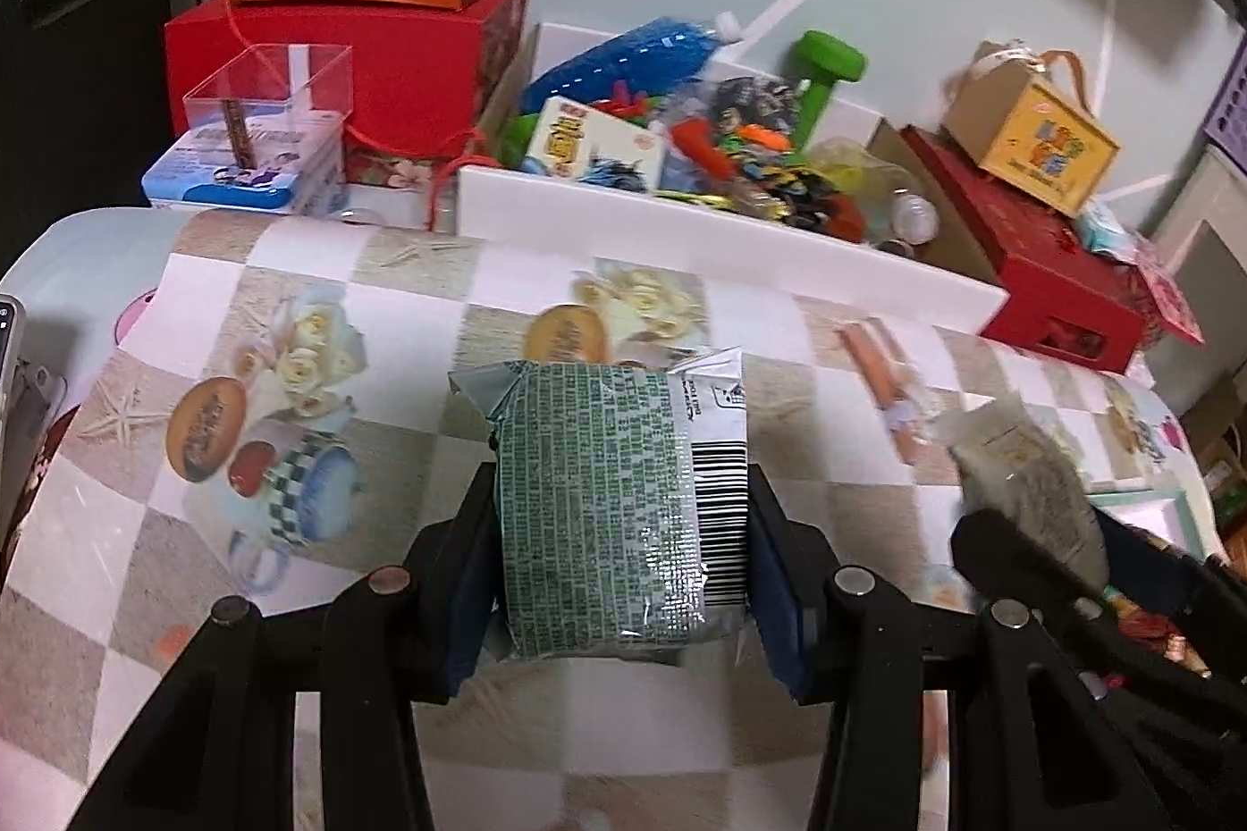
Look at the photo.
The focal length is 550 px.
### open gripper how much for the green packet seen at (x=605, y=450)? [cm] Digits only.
4.7

